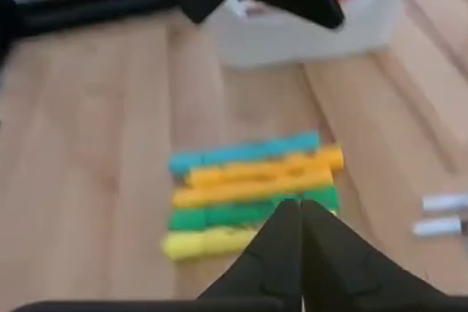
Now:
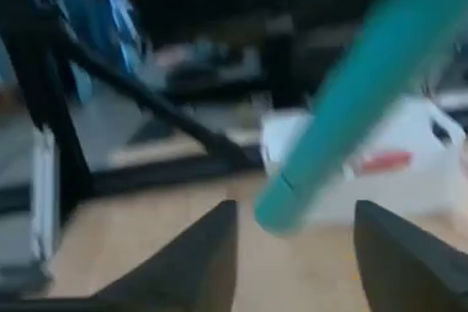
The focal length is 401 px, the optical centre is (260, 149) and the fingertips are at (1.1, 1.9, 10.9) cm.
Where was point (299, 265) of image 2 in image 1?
[240, 106]
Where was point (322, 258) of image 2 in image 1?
[261, 99]
